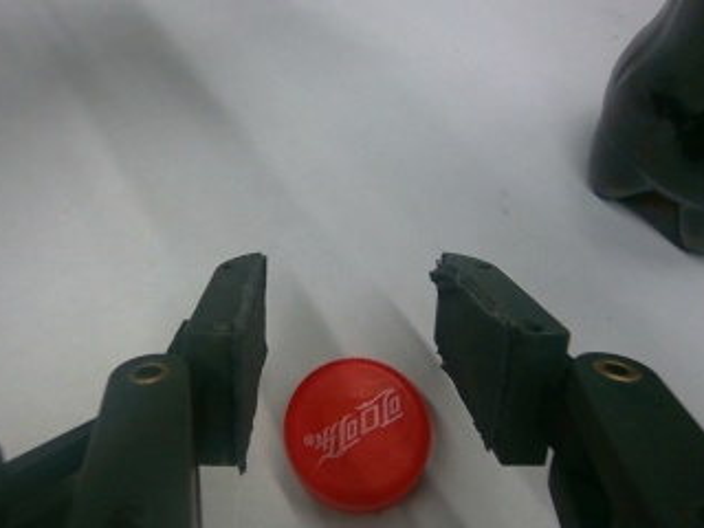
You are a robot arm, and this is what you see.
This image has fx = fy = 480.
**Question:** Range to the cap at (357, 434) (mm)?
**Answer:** It's 94 mm away.

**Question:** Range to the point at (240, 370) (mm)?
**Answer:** It's 69 mm away.

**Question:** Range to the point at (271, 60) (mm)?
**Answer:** It's 169 mm away.

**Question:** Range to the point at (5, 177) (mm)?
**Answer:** It's 141 mm away.

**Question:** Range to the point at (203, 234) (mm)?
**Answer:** It's 131 mm away.

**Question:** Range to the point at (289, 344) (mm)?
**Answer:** It's 115 mm away.

